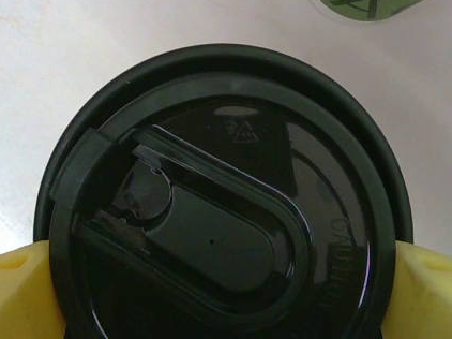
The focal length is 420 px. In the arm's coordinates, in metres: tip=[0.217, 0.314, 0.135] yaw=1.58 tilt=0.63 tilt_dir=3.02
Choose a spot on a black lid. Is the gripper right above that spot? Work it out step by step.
Black lid: pixel (221, 211)
Where the gripper would land: (224, 266)
Error right in the image ~ -0.002 m
Error up in the image ~ 0.013 m
Image right, in the arm's axes = (cos(yaw), sin(yaw)) = (cos(1.58), sin(1.58)) = (-0.009, 1.000)
Image up, in the arm's axes = (-sin(yaw), cos(yaw)) = (-1.000, -0.009)
Move = error right * image right + error up * image up = -0.002 * (-0.009, 1.000) + 0.013 * (-1.000, -0.009) = (-0.013, -0.002) m
New position = tip + move = (0.217, 0.314) + (-0.013, -0.002) = (0.204, 0.312) m
Distance to move = sqrt((-0.013)**2 + (-0.002)**2) = 0.013 m
Lined up (within 0.02 m)? 0.013 < 0.02, so yes
